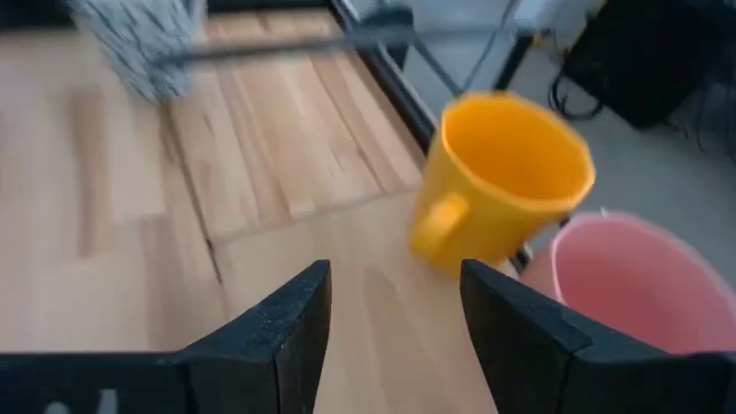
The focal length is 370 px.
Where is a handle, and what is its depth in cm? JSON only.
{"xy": [449, 212], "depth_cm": 19.1}
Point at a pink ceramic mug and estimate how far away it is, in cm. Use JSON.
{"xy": [616, 268], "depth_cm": 19.3}
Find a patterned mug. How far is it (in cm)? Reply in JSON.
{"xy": [144, 29], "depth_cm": 31.4}
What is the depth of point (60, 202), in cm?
29.6
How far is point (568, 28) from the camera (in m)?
2.478
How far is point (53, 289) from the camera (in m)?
0.256
